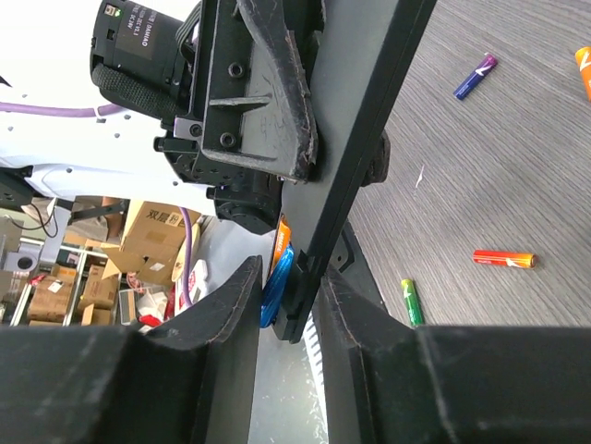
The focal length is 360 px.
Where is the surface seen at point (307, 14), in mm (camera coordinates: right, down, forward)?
(4, -85, 148)

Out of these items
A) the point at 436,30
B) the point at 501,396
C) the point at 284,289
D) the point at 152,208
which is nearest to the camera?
the point at 501,396

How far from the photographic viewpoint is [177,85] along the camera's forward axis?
0.226m

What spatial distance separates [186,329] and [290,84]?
0.076m

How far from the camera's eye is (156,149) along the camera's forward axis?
0.289 meters

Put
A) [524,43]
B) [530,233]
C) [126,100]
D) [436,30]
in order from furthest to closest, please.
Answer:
[436,30], [524,43], [530,233], [126,100]

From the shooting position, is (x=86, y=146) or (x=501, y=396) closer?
(x=501, y=396)

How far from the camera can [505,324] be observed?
0.839 ft

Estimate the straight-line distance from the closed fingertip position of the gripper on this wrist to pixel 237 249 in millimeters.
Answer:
540

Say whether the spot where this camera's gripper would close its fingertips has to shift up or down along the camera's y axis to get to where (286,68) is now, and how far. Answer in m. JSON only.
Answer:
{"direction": "up", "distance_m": 0.066}

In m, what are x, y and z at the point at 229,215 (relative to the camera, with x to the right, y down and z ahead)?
(-0.076, -0.006, 0.406)

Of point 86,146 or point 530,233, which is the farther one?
point 86,146

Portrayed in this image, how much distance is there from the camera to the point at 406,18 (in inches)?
2.89

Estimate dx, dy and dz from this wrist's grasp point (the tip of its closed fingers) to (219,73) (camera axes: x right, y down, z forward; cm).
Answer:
(-3.1, -8.2, 0.6)

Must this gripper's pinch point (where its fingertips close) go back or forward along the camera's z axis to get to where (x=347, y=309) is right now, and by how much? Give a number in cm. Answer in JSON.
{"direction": "back", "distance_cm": 5.8}

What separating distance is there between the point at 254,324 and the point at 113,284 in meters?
4.151

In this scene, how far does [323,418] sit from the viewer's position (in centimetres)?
37.7

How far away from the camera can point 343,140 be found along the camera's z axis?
0.092 metres

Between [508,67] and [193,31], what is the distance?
0.260m

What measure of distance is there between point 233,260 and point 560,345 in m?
0.666

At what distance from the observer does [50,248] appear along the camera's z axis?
70.8cm

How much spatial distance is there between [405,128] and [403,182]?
0.063m

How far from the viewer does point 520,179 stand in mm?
273

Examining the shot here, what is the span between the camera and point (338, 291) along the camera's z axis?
104mm

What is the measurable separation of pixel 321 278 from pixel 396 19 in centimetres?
7.5

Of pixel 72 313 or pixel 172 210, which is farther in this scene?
pixel 72 313

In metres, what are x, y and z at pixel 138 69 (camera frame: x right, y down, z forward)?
(-0.096, -0.092, 0.218)
